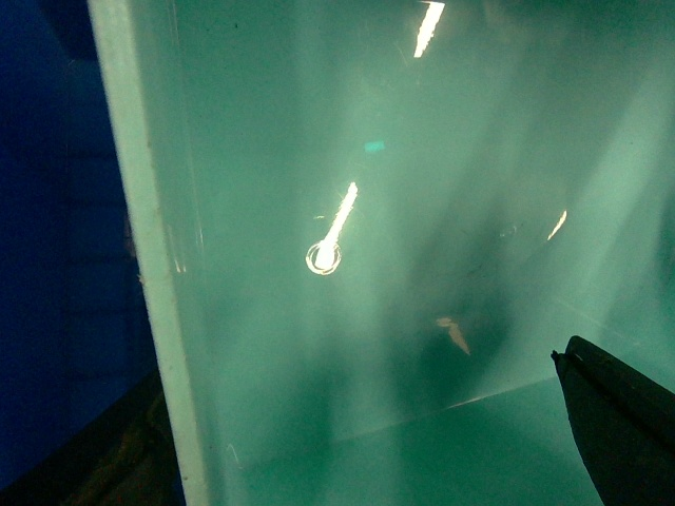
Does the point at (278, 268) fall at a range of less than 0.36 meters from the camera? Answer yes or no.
yes

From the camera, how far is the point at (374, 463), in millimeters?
About 184 millimeters.

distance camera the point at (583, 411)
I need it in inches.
I'd say 3.6 inches.

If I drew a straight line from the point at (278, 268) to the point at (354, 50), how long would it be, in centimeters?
Around 8.5 centimeters, point to point.

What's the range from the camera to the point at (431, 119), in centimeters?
16.9 centimeters from the camera.

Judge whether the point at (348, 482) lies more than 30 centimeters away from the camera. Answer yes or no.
no

